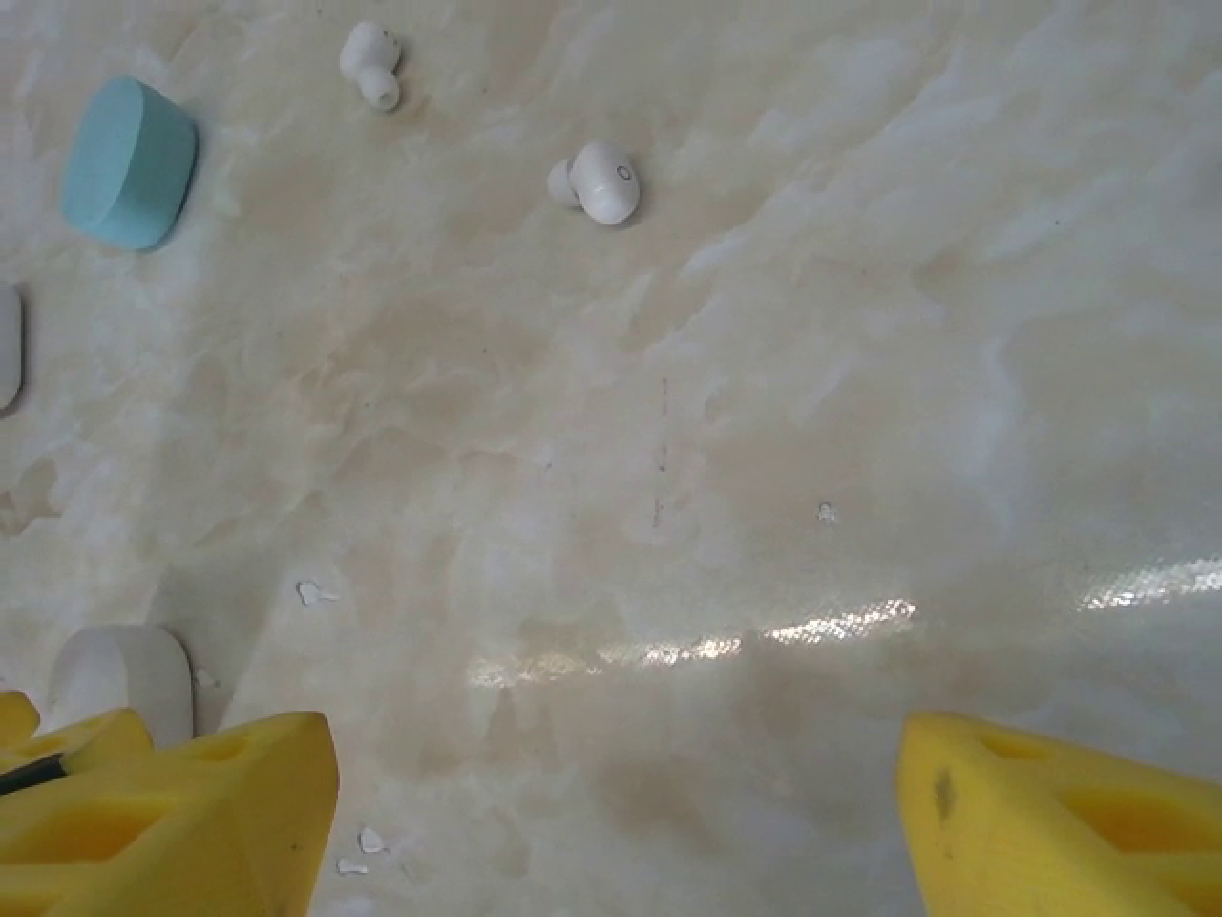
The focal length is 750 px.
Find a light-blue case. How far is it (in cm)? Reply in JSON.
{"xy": [128, 163], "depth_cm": 25.9}
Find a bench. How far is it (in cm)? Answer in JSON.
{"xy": [820, 402], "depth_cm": 17.0}
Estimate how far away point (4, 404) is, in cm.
30.4
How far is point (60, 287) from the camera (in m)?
0.310
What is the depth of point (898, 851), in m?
0.150
